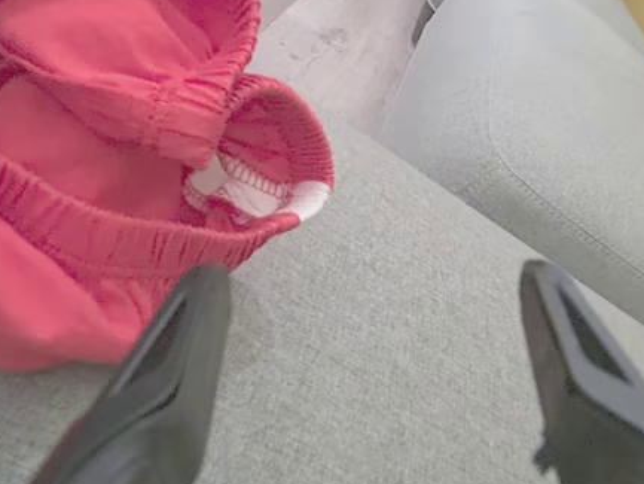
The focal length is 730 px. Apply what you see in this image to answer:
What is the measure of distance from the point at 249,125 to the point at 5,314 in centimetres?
9.6

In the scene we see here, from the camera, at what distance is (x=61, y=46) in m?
0.184

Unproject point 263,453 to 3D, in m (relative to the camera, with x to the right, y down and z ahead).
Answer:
(-0.016, 0.060, 0.209)

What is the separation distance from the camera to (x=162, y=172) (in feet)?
0.692

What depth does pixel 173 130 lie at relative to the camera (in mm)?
182

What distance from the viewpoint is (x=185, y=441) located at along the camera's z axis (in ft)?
0.265

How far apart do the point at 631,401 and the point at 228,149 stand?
0.174m

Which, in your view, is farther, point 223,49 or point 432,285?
point 432,285

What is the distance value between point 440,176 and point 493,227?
0.257m

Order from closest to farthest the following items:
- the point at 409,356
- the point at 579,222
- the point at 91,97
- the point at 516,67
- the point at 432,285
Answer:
the point at 91,97
the point at 409,356
the point at 432,285
the point at 579,222
the point at 516,67

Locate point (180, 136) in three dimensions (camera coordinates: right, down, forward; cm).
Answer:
(-3.4, -2.6, 18.2)

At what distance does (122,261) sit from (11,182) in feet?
0.105

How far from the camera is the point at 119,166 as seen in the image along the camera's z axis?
0.194 m

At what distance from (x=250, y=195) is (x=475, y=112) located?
53.9 cm

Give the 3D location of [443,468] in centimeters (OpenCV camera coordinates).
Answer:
(4.1, 7.6, 24.2)

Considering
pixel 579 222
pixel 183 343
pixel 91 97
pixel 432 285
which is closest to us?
pixel 183 343

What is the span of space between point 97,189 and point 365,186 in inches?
7.27

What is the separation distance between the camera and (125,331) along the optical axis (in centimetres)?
18.4

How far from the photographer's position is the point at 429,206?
38.8 cm

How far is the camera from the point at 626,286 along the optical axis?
0.648m

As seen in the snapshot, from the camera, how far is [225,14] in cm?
21.1

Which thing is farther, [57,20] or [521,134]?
[521,134]

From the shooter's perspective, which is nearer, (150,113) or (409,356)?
(150,113)
